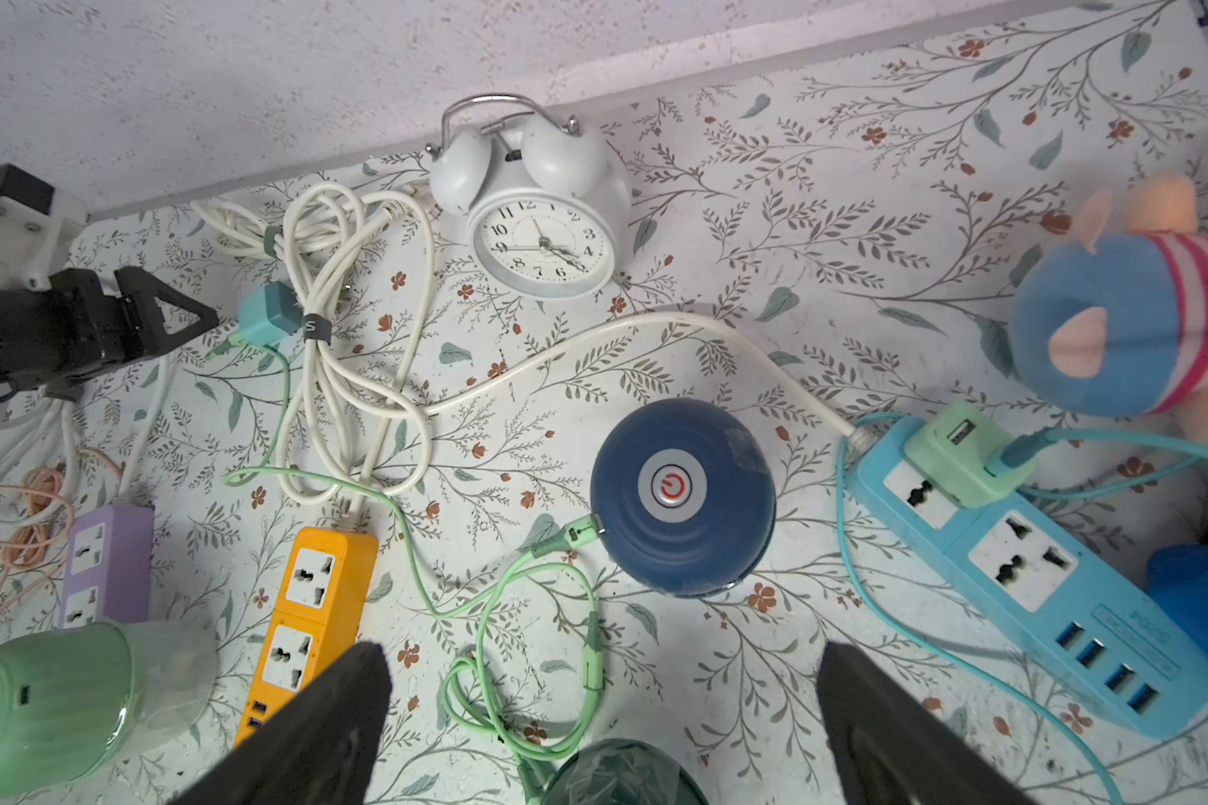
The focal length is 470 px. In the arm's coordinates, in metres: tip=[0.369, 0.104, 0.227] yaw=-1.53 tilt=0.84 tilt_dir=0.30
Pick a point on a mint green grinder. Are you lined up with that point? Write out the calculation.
Mint green grinder: pixel (70, 699)
Where the gripper would land, going straight down: (699, 617)
Error right in the image ≈ -0.372 m
Error up in the image ≈ -0.049 m
Image right, in the arm's axes = (cos(yaw), sin(yaw)) = (cos(-1.53), sin(-1.53)) = (0.041, -0.999)
Image up, in the arm's axes = (-sin(yaw), cos(yaw)) = (0.999, 0.041)
Move = error right × image right + error up × image up = -0.372 × (0.041, -0.999) + (-0.049) × (0.999, 0.041) = (-0.064, 0.370) m
Goal = tip + move = (0.369, 0.104) + (-0.064, 0.370) = (0.305, 0.474) m
Length of the move = √((-0.064)² + 0.370²) = 0.375 m
Lined up (within 0.02 m)? 0.375 ≥ 0.02, so no
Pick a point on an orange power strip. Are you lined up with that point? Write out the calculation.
Orange power strip: pixel (325, 585)
Where the gripper would land, going straight down: (699, 617)
Error right in the image ≈ -0.257 m
Error up in the image ≈ 0.013 m
Image right, in the arm's axes = (cos(yaw), sin(yaw)) = (cos(-1.53), sin(-1.53)) = (0.041, -0.999)
Image up, in the arm's axes = (-sin(yaw), cos(yaw)) = (0.999, 0.041)
Move = error right × image right + error up × image up = -0.257 × (0.041, -0.999) + 0.013 × (0.999, 0.041) = (0.002, 0.257) m
Goal = tip + move = (0.369, 0.104) + (0.002, 0.257) = (0.371, 0.361) m
Length of the move = √(0.002² + 0.257²) = 0.257 m
Lined up (within 0.02 m)? 0.257 ≥ 0.02, so no
